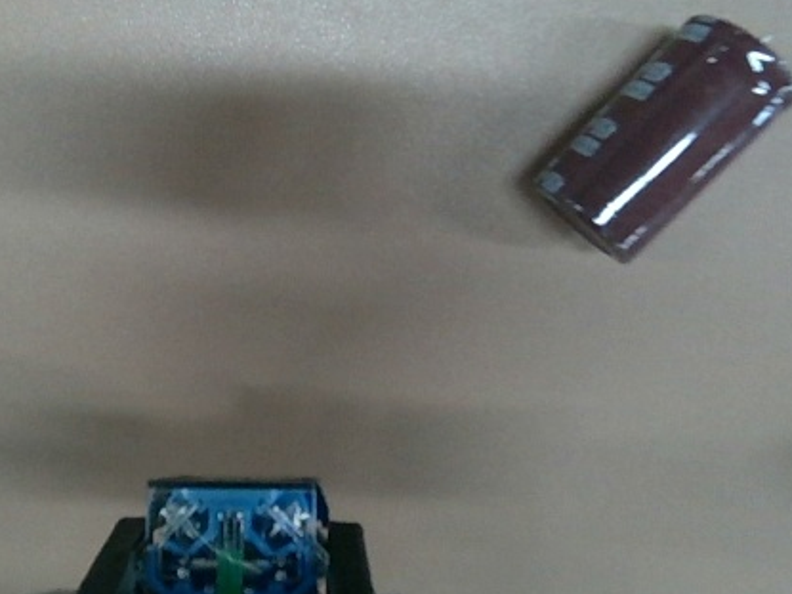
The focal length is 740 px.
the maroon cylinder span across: 3.0 cm
